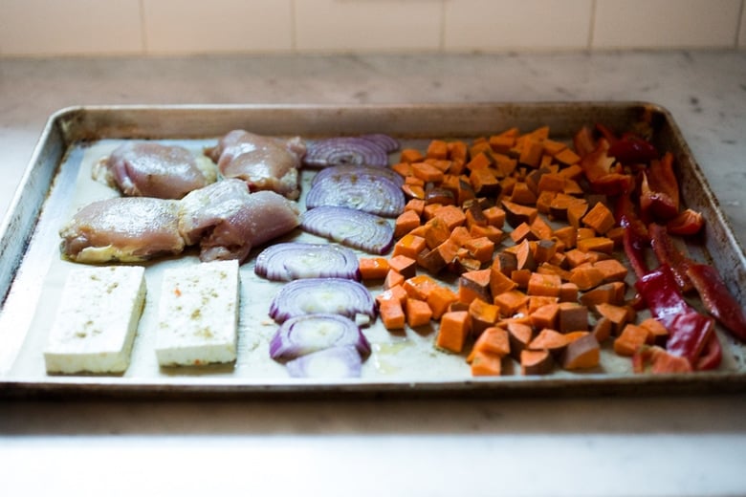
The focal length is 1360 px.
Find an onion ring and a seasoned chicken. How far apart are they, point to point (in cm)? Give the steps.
Onion ring: at (322, 298), depth ≈ 89.4 cm
Seasoned chicken: at (154, 170), depth ≈ 100.0 cm
Gap across the image ≈ 15.6 cm
Depth gap = 100.0 − 89.4 = 10.6 cm
Straight-line distance = √(gap across the image² + depth gap²) = √(15.6² + 10.6²) = 18.9 cm
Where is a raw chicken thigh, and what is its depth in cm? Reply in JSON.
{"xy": [122, 230], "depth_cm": 94.0}
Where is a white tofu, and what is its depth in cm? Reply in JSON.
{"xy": [97, 320], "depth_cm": 85.6}
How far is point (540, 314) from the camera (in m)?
0.869
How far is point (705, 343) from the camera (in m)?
0.844
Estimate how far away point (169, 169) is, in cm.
100.5
